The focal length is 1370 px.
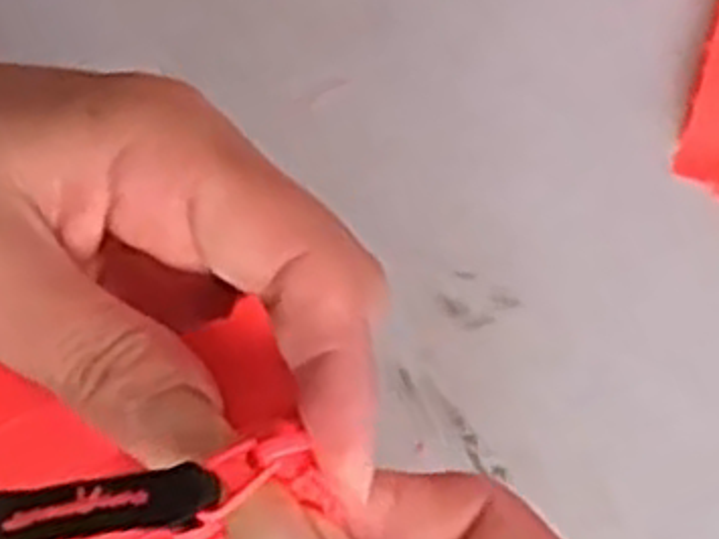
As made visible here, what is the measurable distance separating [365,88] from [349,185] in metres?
0.039

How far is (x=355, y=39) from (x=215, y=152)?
0.269 m

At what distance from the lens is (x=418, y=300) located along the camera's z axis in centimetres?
47.6

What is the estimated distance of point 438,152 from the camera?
493 mm

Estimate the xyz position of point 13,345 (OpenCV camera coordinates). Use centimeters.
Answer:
(-6.2, 1.3, 25.0)

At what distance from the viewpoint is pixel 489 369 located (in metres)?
0.469

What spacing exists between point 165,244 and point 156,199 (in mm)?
11

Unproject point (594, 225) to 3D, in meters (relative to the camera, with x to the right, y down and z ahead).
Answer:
(0.084, -0.016, 0.484)

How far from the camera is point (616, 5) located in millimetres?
509

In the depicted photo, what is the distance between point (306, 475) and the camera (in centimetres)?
24.2

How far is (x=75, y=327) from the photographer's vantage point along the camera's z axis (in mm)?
250

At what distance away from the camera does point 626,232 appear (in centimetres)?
48.2

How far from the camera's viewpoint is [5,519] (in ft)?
0.785

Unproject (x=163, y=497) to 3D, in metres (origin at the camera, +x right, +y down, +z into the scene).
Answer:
(-0.033, 0.039, 0.237)

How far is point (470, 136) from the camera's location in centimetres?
49.5

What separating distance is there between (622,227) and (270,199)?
261mm
